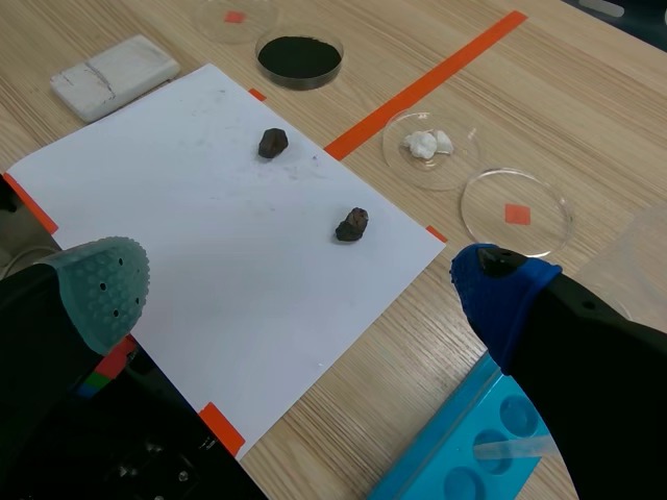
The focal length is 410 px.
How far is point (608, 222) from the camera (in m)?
0.344
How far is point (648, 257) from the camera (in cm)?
33.0
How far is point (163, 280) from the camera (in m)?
0.298
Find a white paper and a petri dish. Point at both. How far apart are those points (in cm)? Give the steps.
White paper: pixel (261, 299), depth: about 29.5 cm
Petri dish: pixel (515, 210), depth: about 34.5 cm
Gap across the image: about 21.7 cm
Depth gap = 34.5 - 29.5 = 5.0 cm
Distance = sqrt(gap across the image^2 + depth gap^2) = sqrt(21.7^2 + 5.0^2) = 22.3 cm
